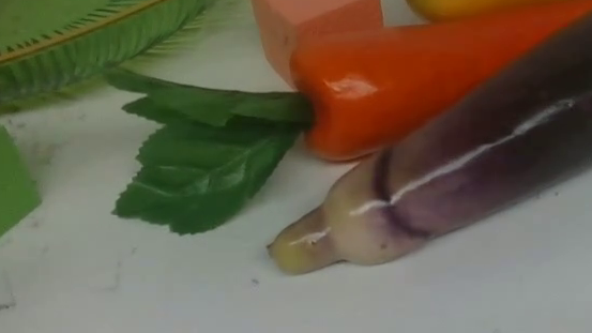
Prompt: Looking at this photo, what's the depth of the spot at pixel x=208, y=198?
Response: 31.3cm.

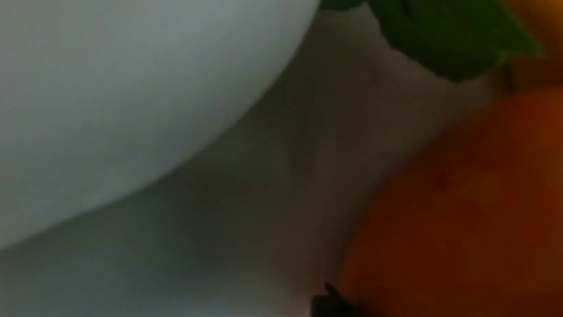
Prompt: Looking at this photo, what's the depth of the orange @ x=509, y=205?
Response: 9.9cm.

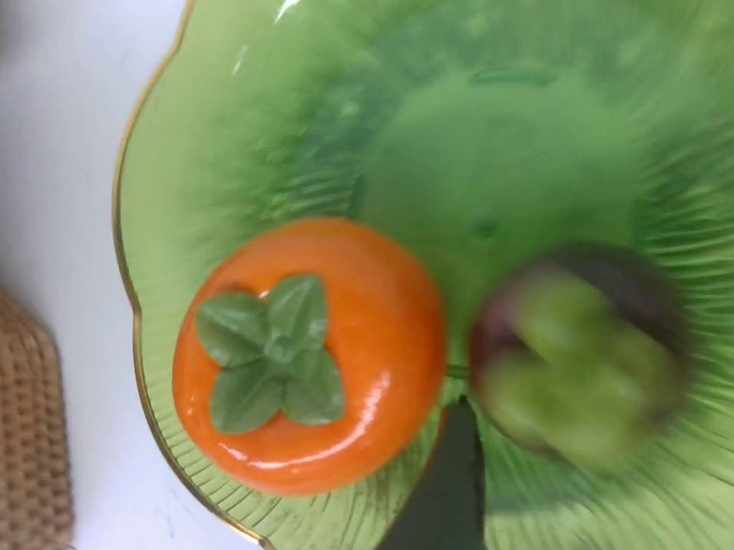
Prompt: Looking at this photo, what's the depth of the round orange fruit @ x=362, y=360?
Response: 19.5cm.

